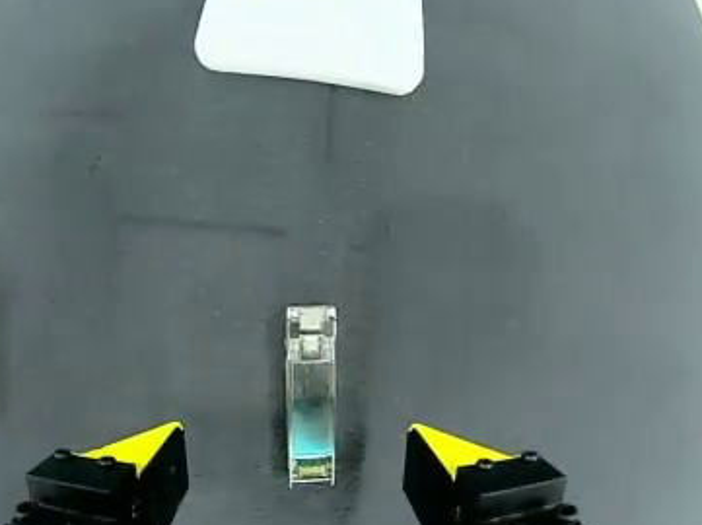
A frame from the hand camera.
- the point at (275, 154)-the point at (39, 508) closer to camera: The point at (39, 508).
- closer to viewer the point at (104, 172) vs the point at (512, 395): The point at (104, 172).
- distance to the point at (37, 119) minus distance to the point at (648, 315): -4.6cm.
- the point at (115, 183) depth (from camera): 11.6cm.
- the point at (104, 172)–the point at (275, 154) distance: 5.8cm.
